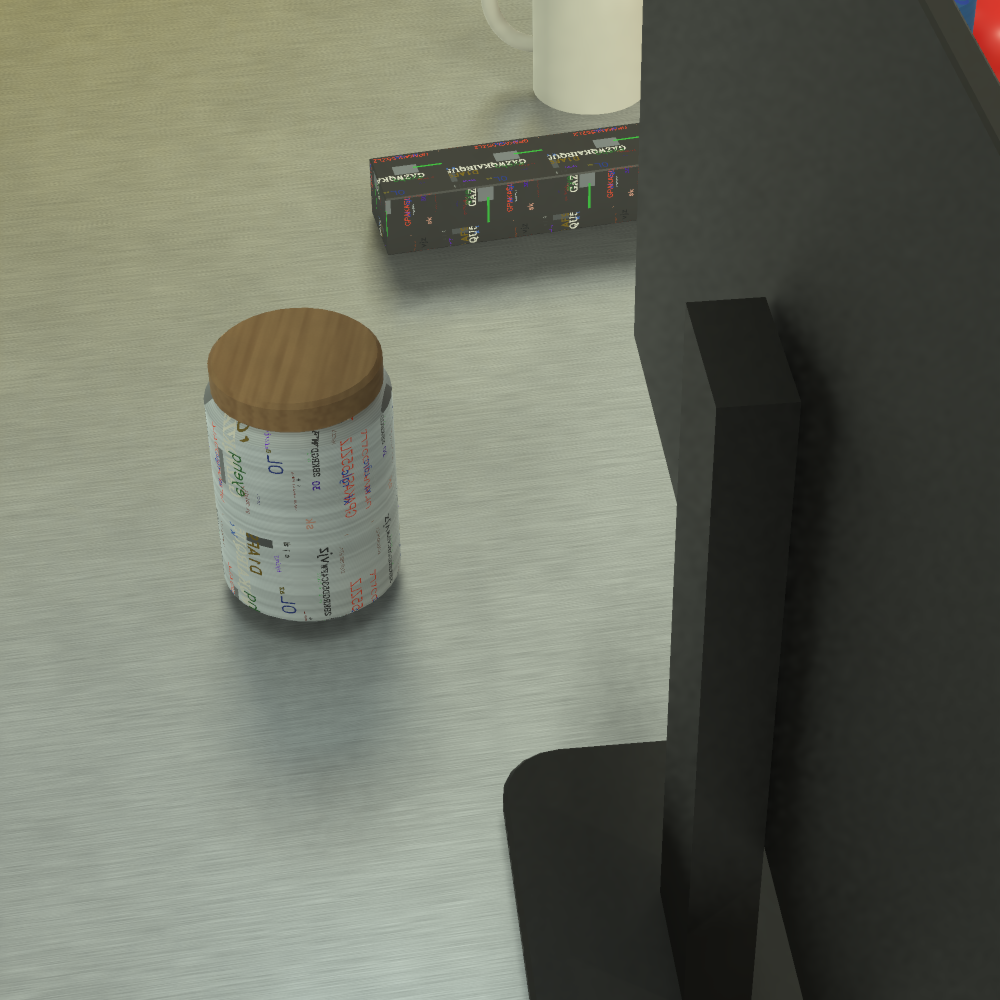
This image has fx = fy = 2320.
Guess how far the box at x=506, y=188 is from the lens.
1244 mm.
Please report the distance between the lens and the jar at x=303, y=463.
961 mm.
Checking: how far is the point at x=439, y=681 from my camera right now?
993 mm.
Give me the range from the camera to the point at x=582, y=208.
1264 mm.
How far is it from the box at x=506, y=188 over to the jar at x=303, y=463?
333 mm.
